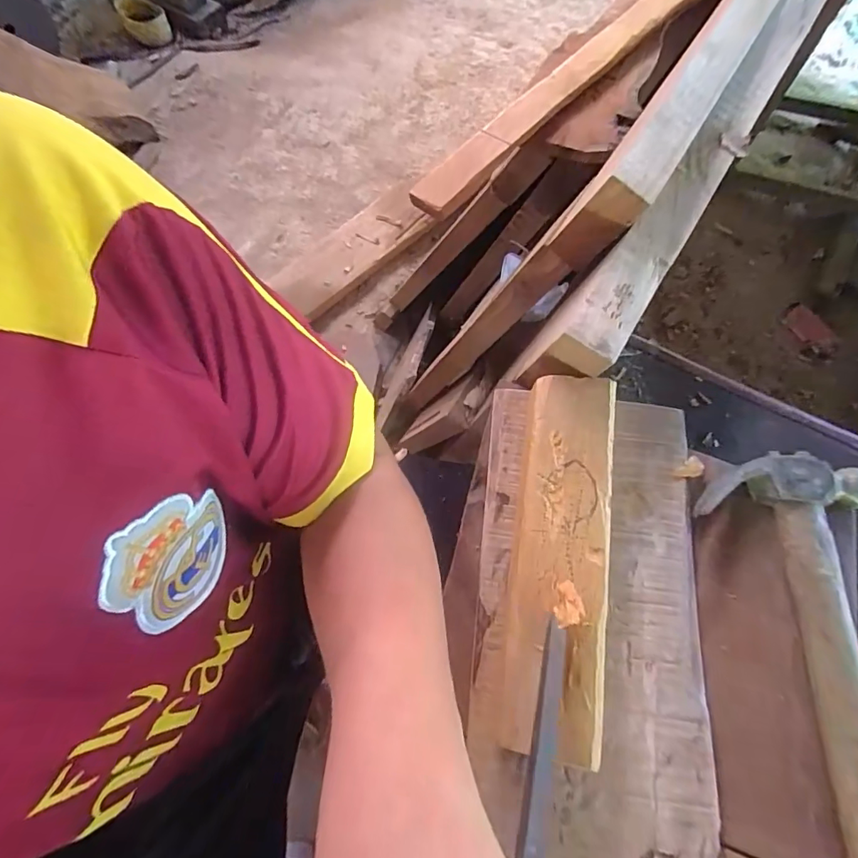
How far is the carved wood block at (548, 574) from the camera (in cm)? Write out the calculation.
Endpoints: (581, 378), (563, 763)
Physical span ~ 23.9 cm
Apparent span = sqrt((581 - 563)**2 + (763 - 378)**2) = 385 px
Focal length ~ 480 px
Distance from the camera = focal length * physical span / apparent span = 480 * 23.9 / 385 = 29.8 cm
